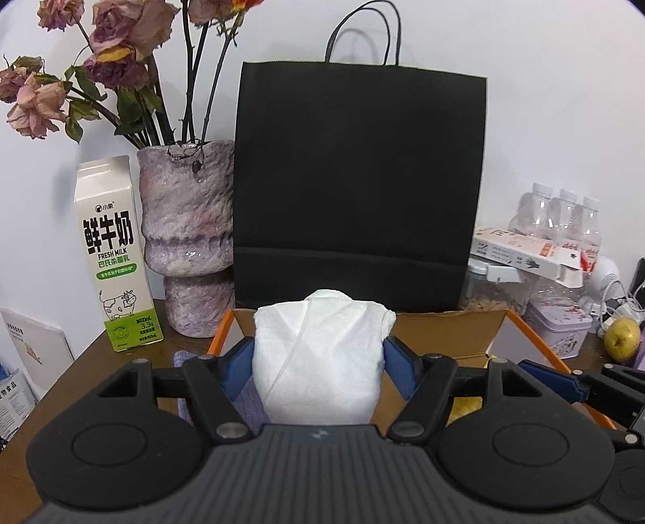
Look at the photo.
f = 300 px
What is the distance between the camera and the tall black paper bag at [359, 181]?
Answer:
0.281 m
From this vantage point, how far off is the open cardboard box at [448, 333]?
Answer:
0.318 m
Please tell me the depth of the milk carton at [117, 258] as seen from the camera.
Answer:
0.282 m
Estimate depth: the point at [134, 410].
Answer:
0.058 m
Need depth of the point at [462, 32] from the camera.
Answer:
0.285 m
